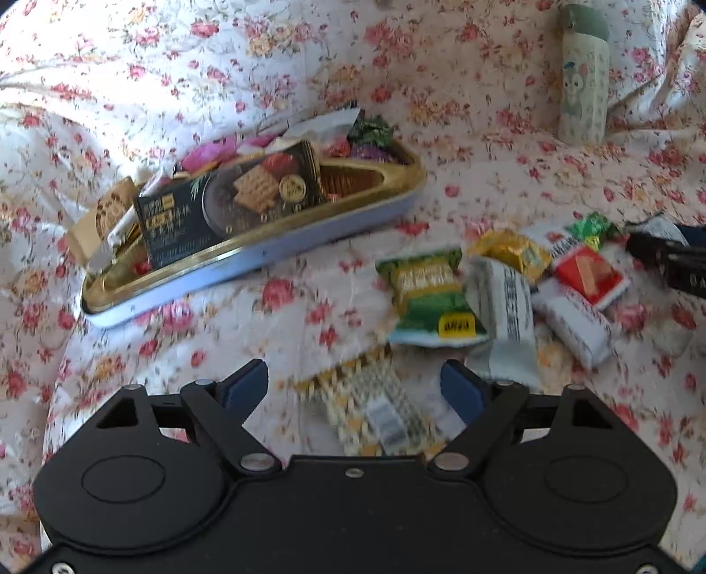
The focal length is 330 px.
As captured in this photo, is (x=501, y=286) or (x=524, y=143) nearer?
(x=501, y=286)

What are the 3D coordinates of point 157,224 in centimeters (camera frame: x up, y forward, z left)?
(4.4, 19.6, 13.8)

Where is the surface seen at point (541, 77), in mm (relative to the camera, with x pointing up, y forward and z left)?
(276, 317, -242)

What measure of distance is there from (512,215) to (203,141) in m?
0.331

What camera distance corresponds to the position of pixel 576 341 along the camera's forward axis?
14.0cm

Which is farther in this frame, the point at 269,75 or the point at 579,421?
the point at 269,75

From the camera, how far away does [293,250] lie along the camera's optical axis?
0.220m

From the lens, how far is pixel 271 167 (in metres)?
0.207

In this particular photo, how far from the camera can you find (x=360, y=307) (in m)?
0.195

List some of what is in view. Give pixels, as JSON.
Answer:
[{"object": "blurred yellow-and-white checked packet", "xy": [375, 411]}]

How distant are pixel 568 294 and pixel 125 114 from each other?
43.5cm

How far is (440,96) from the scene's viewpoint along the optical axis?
1.140ft

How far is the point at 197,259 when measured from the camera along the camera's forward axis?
0.659 feet

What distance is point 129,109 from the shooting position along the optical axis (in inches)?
10.19

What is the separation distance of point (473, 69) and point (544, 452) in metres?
0.408

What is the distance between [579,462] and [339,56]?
1.202 feet

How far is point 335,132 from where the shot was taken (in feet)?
0.824

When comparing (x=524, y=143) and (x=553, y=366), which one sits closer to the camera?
(x=553, y=366)
